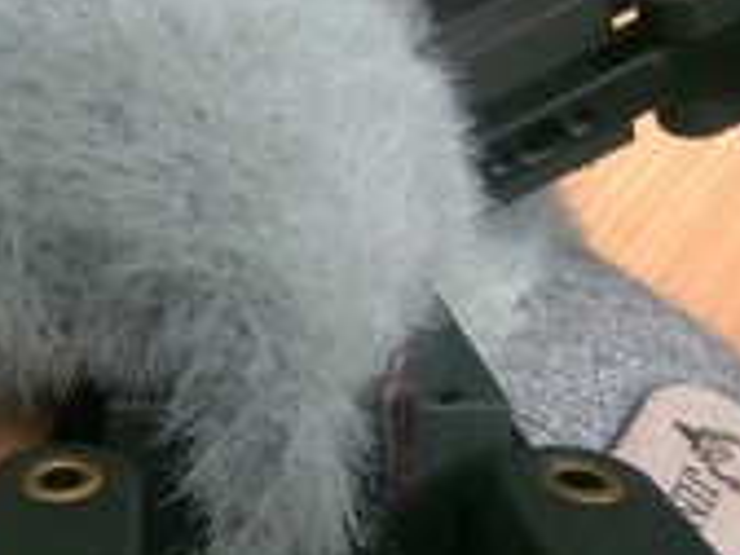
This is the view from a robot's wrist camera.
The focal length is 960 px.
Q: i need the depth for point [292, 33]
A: 9 centimetres
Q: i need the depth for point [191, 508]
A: 8 centimetres
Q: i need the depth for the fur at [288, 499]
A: 8 centimetres
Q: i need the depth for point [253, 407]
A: 8 centimetres
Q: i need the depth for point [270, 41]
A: 8 centimetres
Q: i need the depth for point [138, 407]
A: 8 centimetres
